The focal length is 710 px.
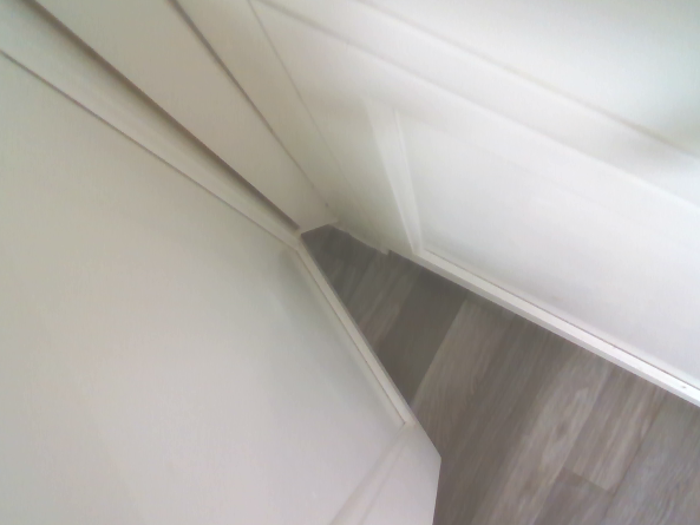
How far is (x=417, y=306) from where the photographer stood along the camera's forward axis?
2.999 ft

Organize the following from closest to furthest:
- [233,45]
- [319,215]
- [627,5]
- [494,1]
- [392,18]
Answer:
[627,5] → [494,1] → [392,18] → [233,45] → [319,215]

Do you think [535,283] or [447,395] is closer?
[535,283]

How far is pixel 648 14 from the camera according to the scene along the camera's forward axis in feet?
0.589

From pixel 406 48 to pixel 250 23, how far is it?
0.092 meters

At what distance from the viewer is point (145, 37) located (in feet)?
1.205

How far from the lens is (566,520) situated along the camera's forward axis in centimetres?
86.0

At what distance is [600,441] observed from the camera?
2.843ft

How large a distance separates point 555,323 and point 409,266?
22.3 cm

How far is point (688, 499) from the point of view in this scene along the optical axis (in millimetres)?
849

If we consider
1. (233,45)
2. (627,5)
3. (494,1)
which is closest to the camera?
(627,5)

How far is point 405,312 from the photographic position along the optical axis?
36.04 inches

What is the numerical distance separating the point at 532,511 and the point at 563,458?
7.3 cm

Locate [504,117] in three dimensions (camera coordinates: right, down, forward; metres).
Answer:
(0.060, -0.057, 0.280)

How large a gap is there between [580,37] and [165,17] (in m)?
0.229

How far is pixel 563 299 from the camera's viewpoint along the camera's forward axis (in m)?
0.618

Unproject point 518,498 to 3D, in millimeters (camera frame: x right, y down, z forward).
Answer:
(202, 283, 869)

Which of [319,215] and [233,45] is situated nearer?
[233,45]

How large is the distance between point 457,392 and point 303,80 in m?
0.608

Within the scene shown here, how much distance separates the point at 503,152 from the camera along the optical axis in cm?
31.8

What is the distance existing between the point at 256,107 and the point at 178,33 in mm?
112

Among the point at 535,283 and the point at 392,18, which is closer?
the point at 392,18

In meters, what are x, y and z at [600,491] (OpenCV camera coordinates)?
(0.296, 0.272, 0.860)
